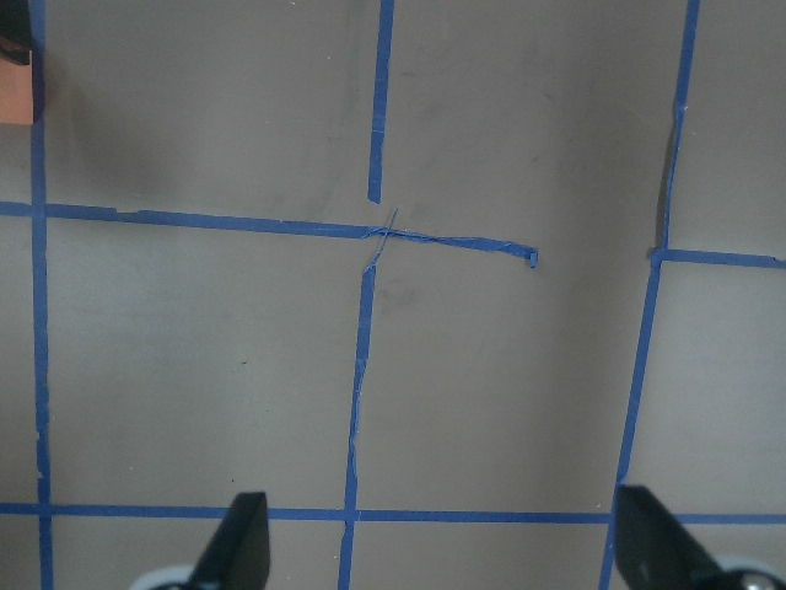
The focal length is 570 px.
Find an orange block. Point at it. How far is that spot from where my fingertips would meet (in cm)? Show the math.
Where the fingertips would meet: pixel (437, 502), depth ≈ 16.0 cm
Orange block: pixel (15, 76), depth ≈ 38.1 cm
Forward = object depth − fingertip depth = 38.1 − 16.0 = 22.1 cm
Right of the fingertips ≈ -26.7 cm
Down from the fingertips ≈ -20.6 cm
Total distance = √(forward² + right² + down²) = √(22.1² + (-26.7)² + (-20.6)²) = 40.3 cm
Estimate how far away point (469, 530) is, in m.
0.49
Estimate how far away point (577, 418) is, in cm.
48.7
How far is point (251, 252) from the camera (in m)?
0.43
